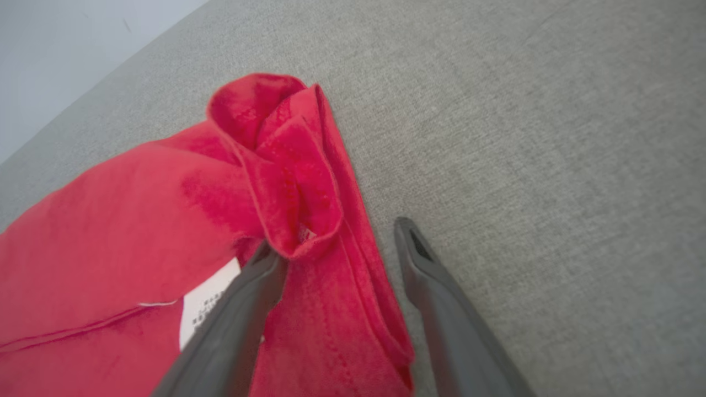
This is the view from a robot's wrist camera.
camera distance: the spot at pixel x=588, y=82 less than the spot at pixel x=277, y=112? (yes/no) yes
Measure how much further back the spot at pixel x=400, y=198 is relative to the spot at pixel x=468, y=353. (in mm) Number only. 40
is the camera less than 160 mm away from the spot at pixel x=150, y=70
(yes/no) no
